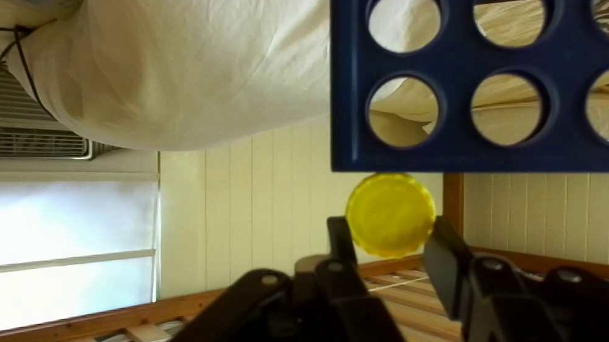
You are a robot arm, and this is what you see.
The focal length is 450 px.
If you stretched a string from pixel (579, 242) straight to pixel (542, 83), how long would it be?
(A) 1158 millimeters (B) 481 millimeters (C) 746 millimeters (D) 1799 millimeters
D
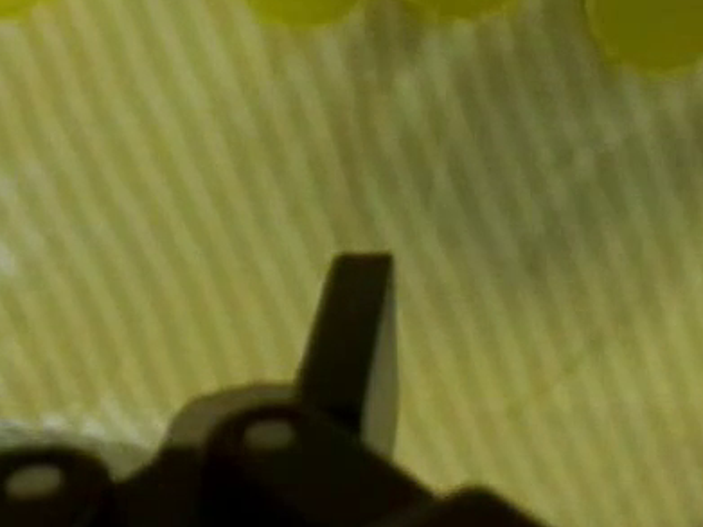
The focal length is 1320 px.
If you stretched a string from pixel (177, 371) straight to pixel (4, 22), how long would it be?
(A) 95 millimeters (B) 14 millimeters (C) 27 millimeters (D) 51 millimeters
A
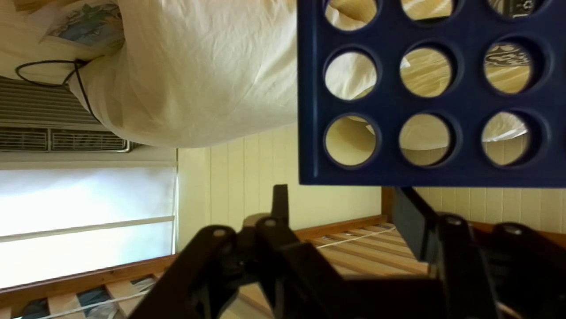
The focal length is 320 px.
If you stretched a string from pixel (196, 121) straight to pixel (132, 130), how long would it be?
(A) 280 millimeters (B) 63 millimeters (C) 170 millimeters (D) 104 millimeters
D
